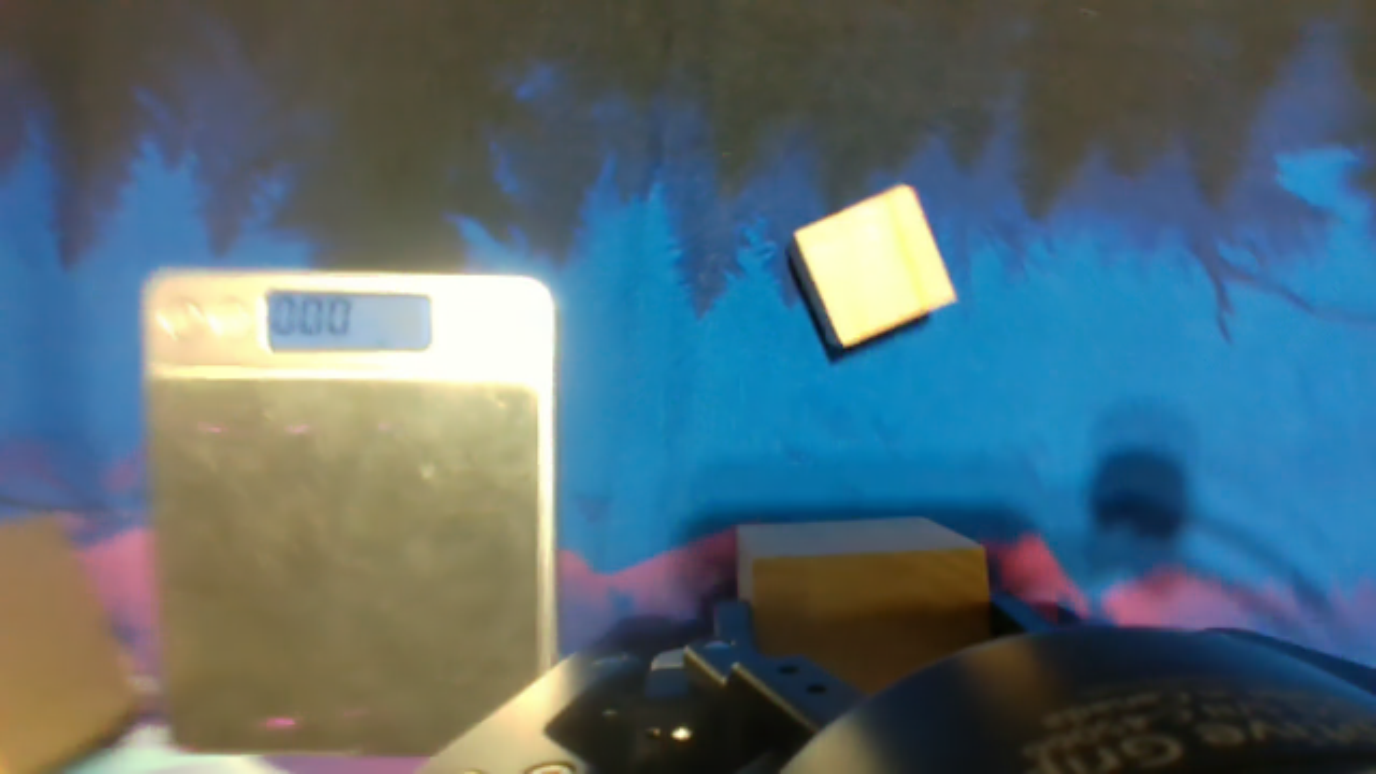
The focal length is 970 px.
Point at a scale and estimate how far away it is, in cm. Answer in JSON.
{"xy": [351, 388], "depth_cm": 25.2}
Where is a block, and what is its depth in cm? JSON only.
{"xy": [863, 590], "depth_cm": 18.2}
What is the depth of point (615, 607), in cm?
26.8
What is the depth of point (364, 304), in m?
0.253
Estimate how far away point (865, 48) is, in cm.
25.8
